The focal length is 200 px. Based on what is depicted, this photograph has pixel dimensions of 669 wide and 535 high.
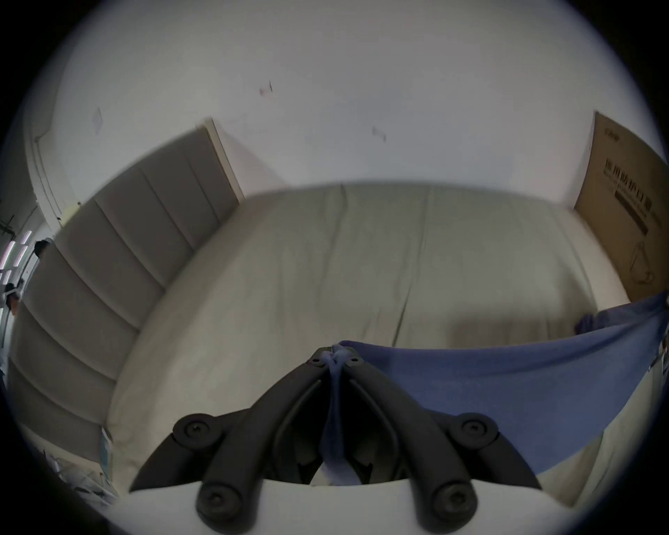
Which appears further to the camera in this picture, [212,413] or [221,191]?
[221,191]

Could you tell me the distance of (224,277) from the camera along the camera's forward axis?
0.40 meters

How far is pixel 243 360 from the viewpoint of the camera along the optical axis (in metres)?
0.26

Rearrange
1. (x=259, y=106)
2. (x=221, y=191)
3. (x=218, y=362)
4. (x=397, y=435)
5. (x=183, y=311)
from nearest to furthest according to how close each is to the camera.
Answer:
1. (x=397, y=435)
2. (x=218, y=362)
3. (x=183, y=311)
4. (x=259, y=106)
5. (x=221, y=191)

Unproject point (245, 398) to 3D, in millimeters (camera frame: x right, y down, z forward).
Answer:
(-125, 182, 221)

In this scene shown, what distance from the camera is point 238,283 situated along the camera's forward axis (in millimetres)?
378

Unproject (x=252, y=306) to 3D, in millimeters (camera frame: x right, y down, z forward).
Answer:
(-148, 68, 331)

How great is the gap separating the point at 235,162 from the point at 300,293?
0.68m

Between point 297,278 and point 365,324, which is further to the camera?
point 297,278

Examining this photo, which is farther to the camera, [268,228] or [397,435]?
[268,228]

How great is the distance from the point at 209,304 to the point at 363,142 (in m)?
0.62

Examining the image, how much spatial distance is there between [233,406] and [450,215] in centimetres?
56.5

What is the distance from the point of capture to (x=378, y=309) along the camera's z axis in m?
0.29

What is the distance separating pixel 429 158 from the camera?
21.03 inches

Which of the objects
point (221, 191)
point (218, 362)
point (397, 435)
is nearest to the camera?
point (397, 435)

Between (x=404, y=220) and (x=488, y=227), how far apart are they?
208 mm

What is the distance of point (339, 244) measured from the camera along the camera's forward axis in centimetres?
40.2

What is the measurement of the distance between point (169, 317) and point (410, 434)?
514 millimetres

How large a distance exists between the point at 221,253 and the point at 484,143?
864 mm

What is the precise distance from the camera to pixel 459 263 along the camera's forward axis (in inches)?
12.39

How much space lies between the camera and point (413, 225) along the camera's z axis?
405 mm

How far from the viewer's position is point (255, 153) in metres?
0.63

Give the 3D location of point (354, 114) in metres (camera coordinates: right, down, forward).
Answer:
(0.060, -0.469, 0.484)
